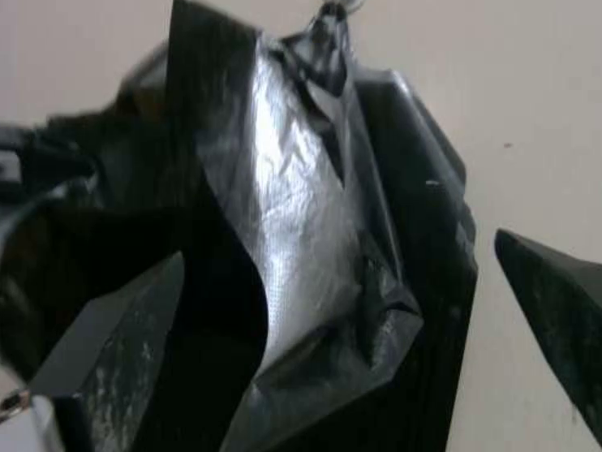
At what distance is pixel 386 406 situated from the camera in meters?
0.300

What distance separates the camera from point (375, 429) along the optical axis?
0.995 ft

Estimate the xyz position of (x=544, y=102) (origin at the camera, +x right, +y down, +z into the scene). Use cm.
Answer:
(19.0, -7.2, 29.9)

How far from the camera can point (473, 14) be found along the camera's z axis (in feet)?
1.044

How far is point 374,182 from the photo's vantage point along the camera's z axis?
0.977 feet

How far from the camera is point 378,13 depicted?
348mm

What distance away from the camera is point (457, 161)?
29.9 cm

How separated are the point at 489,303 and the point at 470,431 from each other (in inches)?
3.20

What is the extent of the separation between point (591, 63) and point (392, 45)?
15.2 cm

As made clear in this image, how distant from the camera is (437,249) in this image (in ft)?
0.950

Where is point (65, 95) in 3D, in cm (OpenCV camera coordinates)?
(-29.4, -12.3, 49.2)

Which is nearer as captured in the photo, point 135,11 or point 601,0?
point 601,0

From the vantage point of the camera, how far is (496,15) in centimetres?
31.2

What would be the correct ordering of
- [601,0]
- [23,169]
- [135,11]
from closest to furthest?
[23,169], [601,0], [135,11]

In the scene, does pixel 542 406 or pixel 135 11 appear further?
pixel 135 11

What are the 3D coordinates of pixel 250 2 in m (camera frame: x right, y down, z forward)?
(-0.051, -0.169, 0.394)

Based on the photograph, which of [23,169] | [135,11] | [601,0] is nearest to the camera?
[23,169]

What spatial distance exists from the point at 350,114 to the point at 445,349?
0.500ft

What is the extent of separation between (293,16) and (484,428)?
32.1 centimetres

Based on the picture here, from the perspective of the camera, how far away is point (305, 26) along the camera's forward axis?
0.369 metres

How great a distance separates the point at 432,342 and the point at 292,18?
10.01 inches

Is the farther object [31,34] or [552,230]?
[31,34]

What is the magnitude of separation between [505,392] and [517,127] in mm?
158
